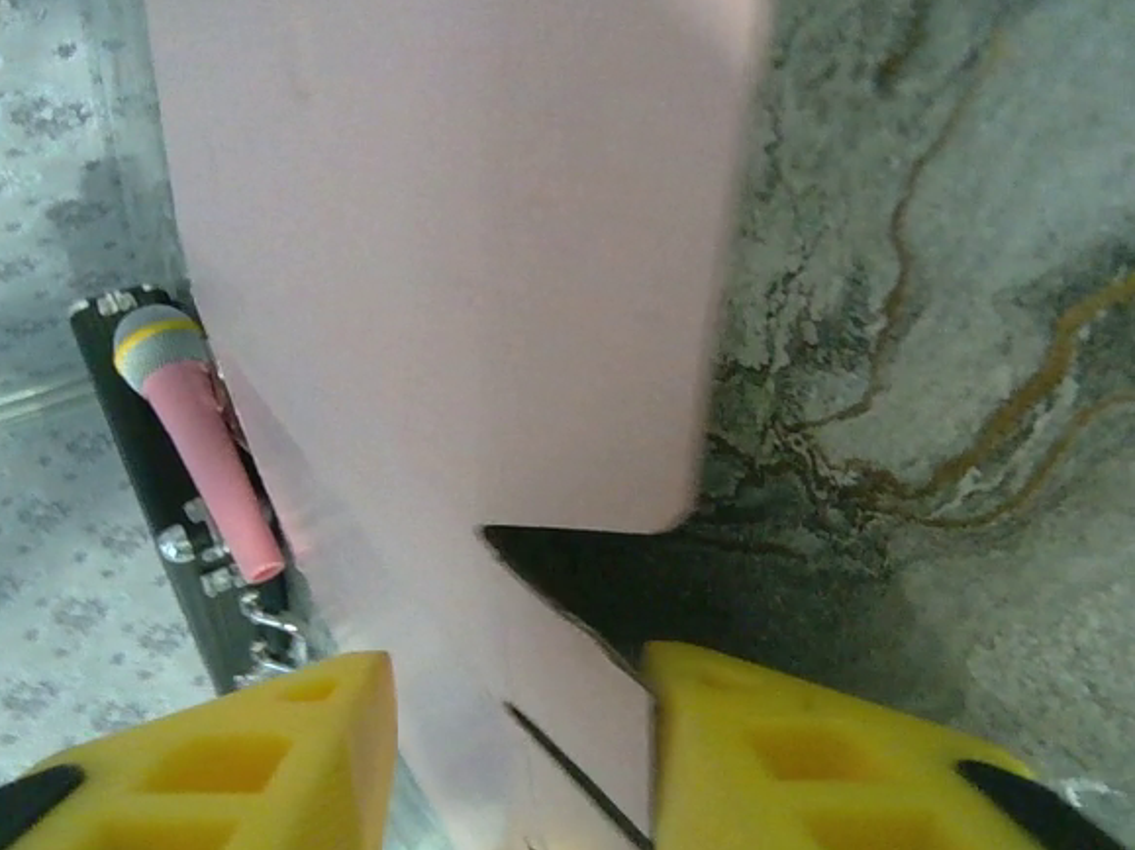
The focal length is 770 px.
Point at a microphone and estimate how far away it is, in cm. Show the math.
Position in the image: (161, 357)
Opposite edges: (135, 312), (277, 544)
Apparent size = √((277 − 135)² + (544 − 312)²) = 272 px
Real size ≈ 15.9 cm
Depth = focal length × real size / apparent size = 770 × 15.9 / 272 = 45.0 cm
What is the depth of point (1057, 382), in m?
0.07
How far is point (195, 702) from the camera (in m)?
0.81
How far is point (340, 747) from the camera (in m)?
0.07
